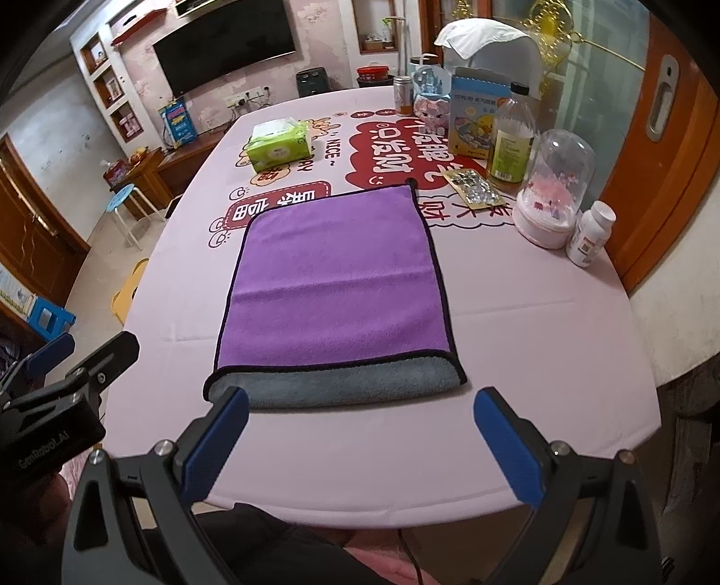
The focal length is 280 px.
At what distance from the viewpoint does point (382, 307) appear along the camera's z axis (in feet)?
1.090

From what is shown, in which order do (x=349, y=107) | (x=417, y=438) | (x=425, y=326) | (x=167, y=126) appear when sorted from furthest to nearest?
(x=167, y=126)
(x=349, y=107)
(x=425, y=326)
(x=417, y=438)

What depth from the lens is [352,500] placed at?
0.730 feet

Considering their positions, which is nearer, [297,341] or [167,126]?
[297,341]

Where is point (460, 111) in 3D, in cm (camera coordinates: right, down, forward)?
(18.9, -34.7, 42.1)

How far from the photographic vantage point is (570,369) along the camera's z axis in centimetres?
25.8

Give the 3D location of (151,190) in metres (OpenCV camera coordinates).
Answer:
(-1.843, -0.936, 1.831)

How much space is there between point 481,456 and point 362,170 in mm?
502

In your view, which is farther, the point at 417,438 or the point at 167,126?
the point at 167,126

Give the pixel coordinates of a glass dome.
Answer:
[553,188]

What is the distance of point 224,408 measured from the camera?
0.288 ft

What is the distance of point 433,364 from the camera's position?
27.6 cm

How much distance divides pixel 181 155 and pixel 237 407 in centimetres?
252.3

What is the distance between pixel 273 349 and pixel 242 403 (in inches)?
8.83

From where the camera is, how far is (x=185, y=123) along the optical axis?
176.8cm

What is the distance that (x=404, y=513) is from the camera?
0.686 ft

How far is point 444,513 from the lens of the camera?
7.99 inches

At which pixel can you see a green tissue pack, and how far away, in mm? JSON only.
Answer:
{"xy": [279, 147], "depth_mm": 522}

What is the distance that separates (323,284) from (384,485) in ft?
0.831
